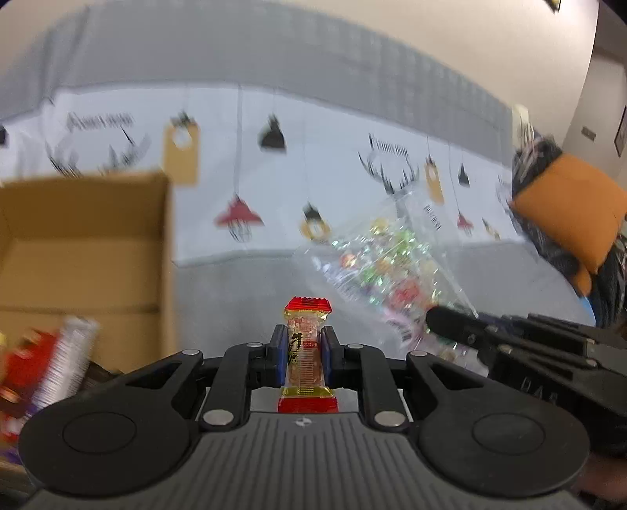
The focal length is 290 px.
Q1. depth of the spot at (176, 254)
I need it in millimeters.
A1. About 402 millimeters

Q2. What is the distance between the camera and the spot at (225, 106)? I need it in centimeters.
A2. About 45 centimeters

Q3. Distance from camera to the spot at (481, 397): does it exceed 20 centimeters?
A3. No

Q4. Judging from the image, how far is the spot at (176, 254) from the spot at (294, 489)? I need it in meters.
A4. About 0.41 meters

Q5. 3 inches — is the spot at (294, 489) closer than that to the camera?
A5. Yes

